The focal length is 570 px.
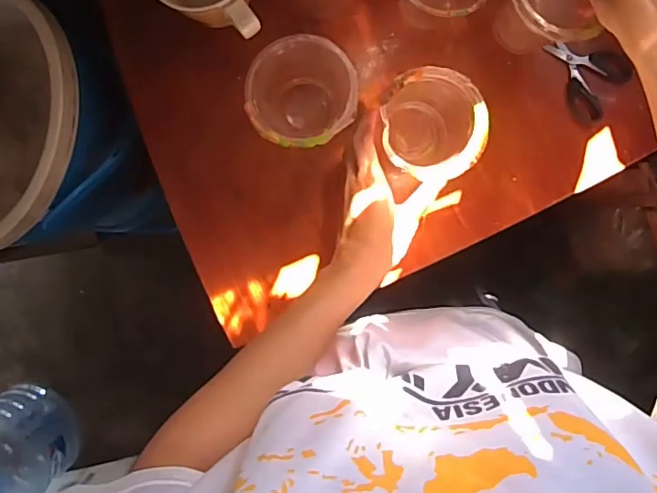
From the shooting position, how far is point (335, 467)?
263 mm

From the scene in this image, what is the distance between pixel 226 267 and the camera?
558 millimetres

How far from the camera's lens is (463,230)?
0.56 m

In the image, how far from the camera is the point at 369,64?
0.54m

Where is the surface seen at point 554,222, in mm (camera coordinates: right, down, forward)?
(456, -41, 1082)

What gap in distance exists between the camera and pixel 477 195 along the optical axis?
1.815ft

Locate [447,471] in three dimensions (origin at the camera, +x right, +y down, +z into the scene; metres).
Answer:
(0.054, 0.112, 0.257)

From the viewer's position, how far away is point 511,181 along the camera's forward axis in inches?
21.85

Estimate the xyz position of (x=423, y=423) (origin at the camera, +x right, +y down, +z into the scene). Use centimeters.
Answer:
(5.1, 10.2, 30.7)

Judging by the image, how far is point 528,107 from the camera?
54.6 centimetres

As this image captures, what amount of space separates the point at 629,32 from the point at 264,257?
387 millimetres

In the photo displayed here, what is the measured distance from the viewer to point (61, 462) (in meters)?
1.27

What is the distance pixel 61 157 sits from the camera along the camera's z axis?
535 mm
